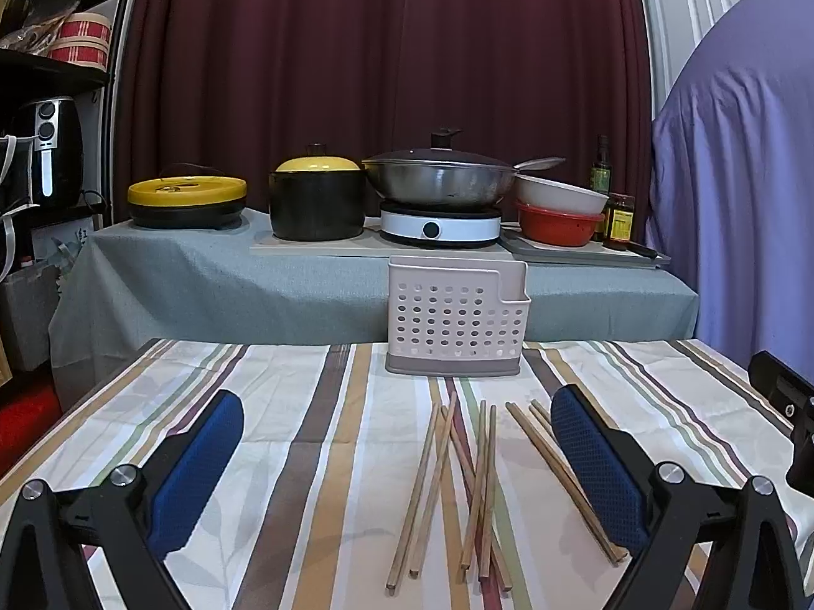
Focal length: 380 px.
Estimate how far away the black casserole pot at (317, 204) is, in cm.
80.4
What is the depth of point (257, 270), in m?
0.651
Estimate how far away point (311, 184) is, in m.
0.722
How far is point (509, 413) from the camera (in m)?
0.409
